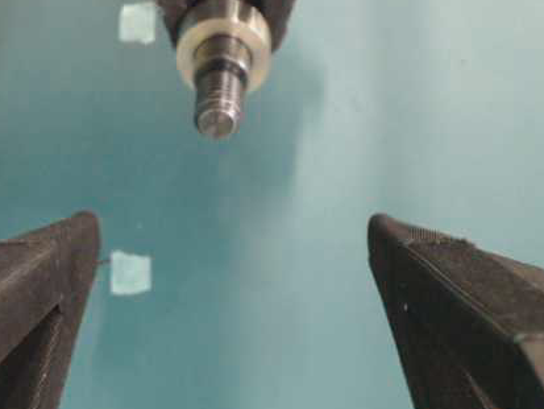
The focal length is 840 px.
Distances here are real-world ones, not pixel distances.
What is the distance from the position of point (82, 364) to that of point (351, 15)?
0.499 ft

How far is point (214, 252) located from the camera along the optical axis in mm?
266

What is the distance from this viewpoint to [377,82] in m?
0.293

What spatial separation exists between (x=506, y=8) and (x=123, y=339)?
0.599 ft

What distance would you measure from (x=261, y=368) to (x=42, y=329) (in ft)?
0.437

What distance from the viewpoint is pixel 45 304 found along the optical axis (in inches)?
4.86

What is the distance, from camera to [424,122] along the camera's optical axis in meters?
0.290

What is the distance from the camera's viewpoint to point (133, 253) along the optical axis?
0.262 meters

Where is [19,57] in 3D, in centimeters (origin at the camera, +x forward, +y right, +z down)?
(27.9, -8.5, -4.9)

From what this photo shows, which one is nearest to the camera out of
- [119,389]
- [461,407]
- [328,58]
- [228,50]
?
[461,407]

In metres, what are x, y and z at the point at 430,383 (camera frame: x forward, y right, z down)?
(0.133, 0.025, 0.028)

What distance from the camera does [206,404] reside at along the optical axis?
9.87 inches

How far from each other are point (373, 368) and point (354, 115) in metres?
0.086

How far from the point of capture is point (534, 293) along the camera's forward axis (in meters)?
0.100

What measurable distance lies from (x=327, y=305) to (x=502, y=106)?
9.7cm

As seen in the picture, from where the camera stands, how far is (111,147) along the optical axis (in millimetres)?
273

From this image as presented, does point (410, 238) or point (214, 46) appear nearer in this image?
point (410, 238)

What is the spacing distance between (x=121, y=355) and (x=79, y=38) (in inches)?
4.26

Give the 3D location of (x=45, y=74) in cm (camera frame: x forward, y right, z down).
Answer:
(27.8, -7.5, -4.3)

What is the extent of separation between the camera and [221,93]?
0.608ft

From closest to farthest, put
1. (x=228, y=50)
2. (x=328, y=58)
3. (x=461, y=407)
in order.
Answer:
(x=461, y=407)
(x=228, y=50)
(x=328, y=58)

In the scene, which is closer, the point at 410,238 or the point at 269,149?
the point at 410,238

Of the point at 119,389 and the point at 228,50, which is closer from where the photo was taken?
the point at 228,50
